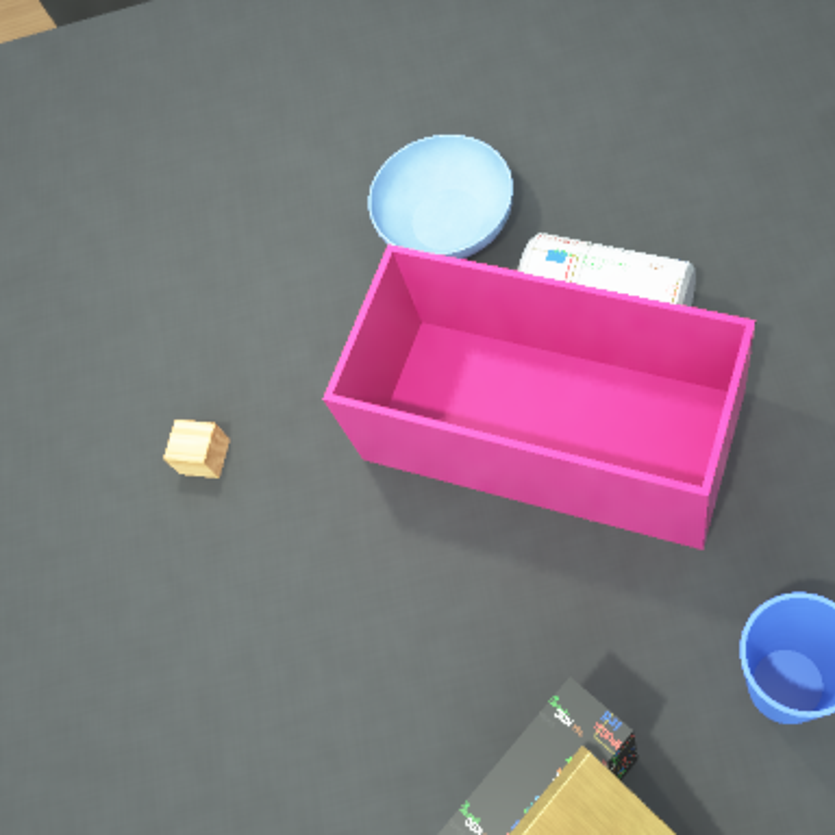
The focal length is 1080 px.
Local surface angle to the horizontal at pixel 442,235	0 degrees
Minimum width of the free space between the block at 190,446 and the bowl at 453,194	0.192 meters
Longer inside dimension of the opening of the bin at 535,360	0.247 meters
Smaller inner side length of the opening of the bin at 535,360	0.114 meters
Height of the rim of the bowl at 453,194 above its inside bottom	0.035 meters
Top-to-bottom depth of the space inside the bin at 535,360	0.100 meters
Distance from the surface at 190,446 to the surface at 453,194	0.297 meters
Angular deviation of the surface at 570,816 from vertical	50 degrees
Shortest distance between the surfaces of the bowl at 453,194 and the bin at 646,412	0.035 meters
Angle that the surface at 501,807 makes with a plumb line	90 degrees
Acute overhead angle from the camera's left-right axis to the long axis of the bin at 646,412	20 degrees
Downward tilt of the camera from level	62 degrees
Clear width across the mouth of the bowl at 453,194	0.113 meters
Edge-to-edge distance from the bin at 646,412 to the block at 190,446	0.108 meters
